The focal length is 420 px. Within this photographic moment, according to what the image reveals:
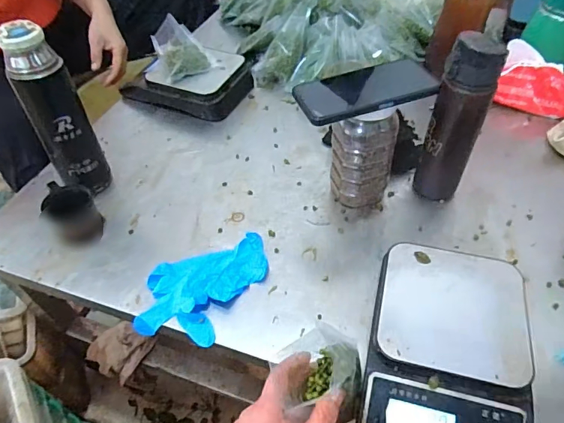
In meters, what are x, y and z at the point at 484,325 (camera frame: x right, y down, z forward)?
(0.203, 0.114, 0.416)

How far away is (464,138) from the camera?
532mm

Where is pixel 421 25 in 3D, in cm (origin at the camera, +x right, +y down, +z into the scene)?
(27.7, -37.1, 83.1)

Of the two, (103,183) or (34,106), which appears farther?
(103,183)

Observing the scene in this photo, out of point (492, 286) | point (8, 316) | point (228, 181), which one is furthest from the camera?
point (8, 316)

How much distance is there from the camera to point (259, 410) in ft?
1.15

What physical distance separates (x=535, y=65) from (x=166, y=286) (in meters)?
0.69

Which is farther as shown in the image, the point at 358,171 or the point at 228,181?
the point at 228,181

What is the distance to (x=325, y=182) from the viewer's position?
0.63m

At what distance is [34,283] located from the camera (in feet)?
1.77

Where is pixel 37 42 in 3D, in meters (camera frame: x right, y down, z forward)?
(-0.281, -0.195, 0.494)

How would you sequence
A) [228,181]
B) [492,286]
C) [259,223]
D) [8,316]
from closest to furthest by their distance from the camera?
[492,286], [259,223], [228,181], [8,316]

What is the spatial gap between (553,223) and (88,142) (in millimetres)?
649

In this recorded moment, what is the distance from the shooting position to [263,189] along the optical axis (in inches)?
25.05

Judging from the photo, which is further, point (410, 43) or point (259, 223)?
point (410, 43)

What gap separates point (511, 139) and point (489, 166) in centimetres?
9.0

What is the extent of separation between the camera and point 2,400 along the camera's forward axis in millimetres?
600

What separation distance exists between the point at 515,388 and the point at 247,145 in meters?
0.50

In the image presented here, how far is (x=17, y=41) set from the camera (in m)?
0.48

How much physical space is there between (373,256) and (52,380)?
0.61 meters

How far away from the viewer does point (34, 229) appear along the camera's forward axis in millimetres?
613

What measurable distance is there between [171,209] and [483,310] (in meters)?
0.42

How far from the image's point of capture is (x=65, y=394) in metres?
0.79
